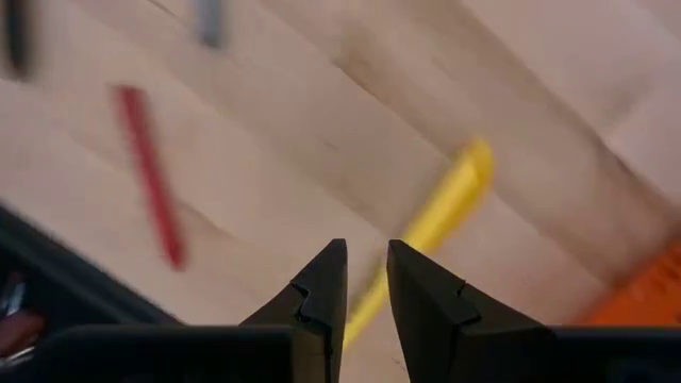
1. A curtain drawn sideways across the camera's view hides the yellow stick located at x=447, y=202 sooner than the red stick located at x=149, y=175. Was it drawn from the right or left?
right
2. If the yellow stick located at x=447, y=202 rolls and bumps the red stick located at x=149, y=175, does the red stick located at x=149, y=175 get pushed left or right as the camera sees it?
left
